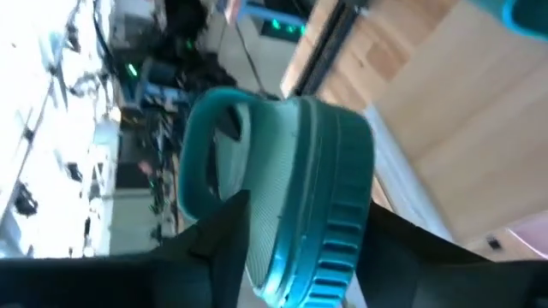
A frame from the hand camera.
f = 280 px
Query: What depth does the camera see the spot at (532,182) at in m?
Result: ~0.22 meters
Query: What depth does the camera see the spot at (243,84) at in m?
Result: ~3.73 meters
Query: What depth does the camera see the spot at (65,48) at in m?
Result: ~3.84 meters
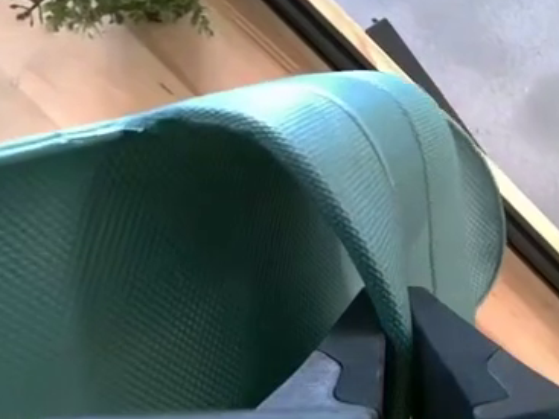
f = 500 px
Query: What depth does the camera see the spot at (244,49) at in m?
Result: ~0.41 meters
Query: What depth does the camera see the spot at (107,308) at in m?
Result: ~0.13 meters
Query: What depth does the camera see the spot at (151,182) at in m?
Result: ~0.12 meters
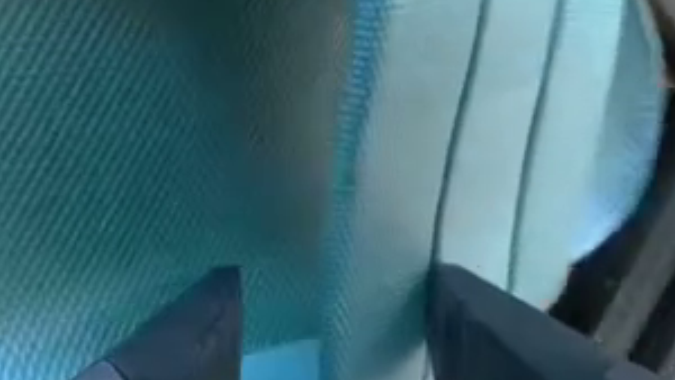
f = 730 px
Query: What depth does the camera see the spot at (597,14) at in m?
Result: ~0.13 meters
Query: What depth does the camera see the spot at (23,140) at in m?
Result: ~0.11 meters
Query: What depth does the camera see the spot at (174,124) at in m?
Result: ~0.12 meters
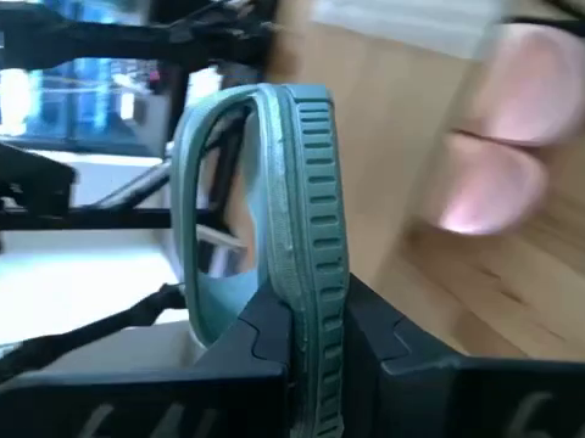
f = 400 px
Query: What depth does the camera see the spot at (365,352) at in m?
Result: ~0.07 meters
Query: What depth does the camera see the spot at (173,301) at in m?
Result: ~0.95 meters
Query: What depth does the camera see the spot at (408,326) at in m?
Result: ~0.07 meters
